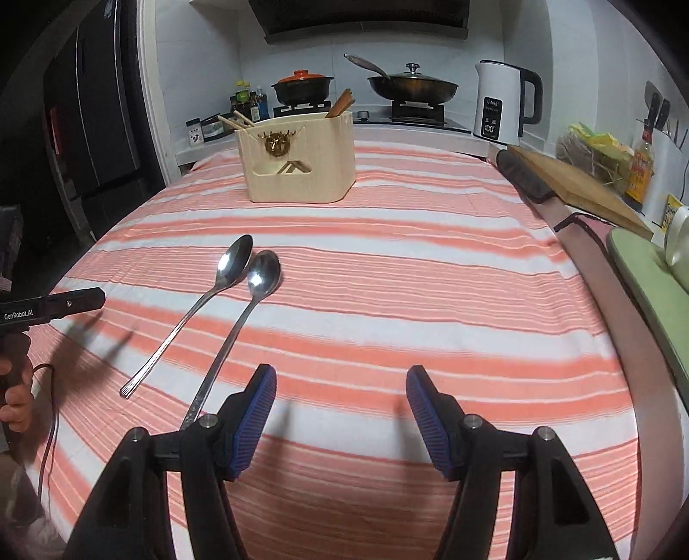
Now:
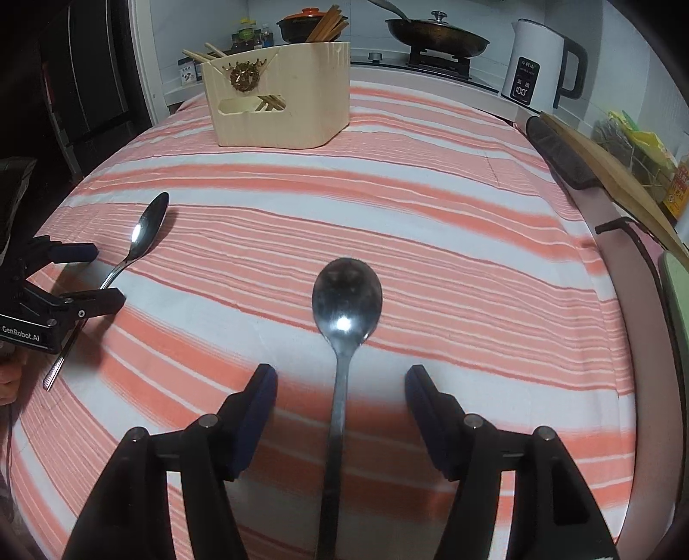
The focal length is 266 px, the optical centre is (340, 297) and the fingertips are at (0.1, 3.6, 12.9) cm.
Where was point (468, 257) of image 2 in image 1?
[460, 264]
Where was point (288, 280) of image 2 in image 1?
[344, 289]
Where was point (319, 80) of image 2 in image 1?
[336, 148]
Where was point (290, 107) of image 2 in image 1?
[315, 170]
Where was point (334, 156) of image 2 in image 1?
[353, 207]
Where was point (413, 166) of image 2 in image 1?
[412, 209]
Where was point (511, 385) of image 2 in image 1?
[504, 336]
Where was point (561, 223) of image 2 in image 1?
[528, 232]
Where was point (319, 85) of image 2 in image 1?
[336, 151]
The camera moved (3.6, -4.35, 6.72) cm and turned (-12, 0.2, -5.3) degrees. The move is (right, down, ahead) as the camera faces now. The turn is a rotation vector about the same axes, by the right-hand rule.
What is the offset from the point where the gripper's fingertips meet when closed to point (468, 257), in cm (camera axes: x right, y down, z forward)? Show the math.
Same point in image 1: (460, 264)
Lens distortion: small
With the camera's turn undone = (460, 264) rotated by (12, -0.2, 5.3) degrees = (470, 217)
Shift in y = 217 - 257 = -40 px
Pixels from centre = 217 - 297 = -80 px
Depth = (focal length * move down - pixels from centre * move ahead) / shift = (266 * (-4.35) - (-80) * 6.72) / (-40) = (-1157.1 - (-537.6)) / (-40) = -619.5 / (-40) = 15.5 cm
Right of the camera ~ 8.2 cm
Down from the camera ~ -2.6 cm
From the fingertips = (right, down, depth) - fingertips = (8.2, -2.6, 15.5) - (0.1, 3.6, 12.9) = (8.1, -6.2, 2.6) cm
Between the fingers? no
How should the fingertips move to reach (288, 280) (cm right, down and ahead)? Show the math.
Same point in image 1: (344, 289)
Lens distortion: small
With the camera's turn undone = (344, 289) rotated by (12, -0.2, 5.3) degrees = (347, 233)
Shift in x = 347 - 288 = 59 px
Pixels from centre = 347 - 340 = 7 px
Depth = (focal length * move right - pixels from centre * move ahead) / shift = (266 * 3.6 - 7 * 6.72) / 59 = (957.6 - 47.04) / 59 = 910.56 / 59 = 15.4 cm
Right of the camera = (x - centre x) * depth / focal length = (288 - 340) * 15.4 / 266 = -3.0 cm
Down from the camera = (y - centre y) * depth / focal length = (280 - 297) * 15.4 / 266 = -1.0 cm
From the fingertips = (right, down, depth) - fingertips = (-3.0, -1.0, 15.4) - (0.1, 3.6, 12.9) = (-3.1, -4.6, 2.5) cm
Between the fingers? no
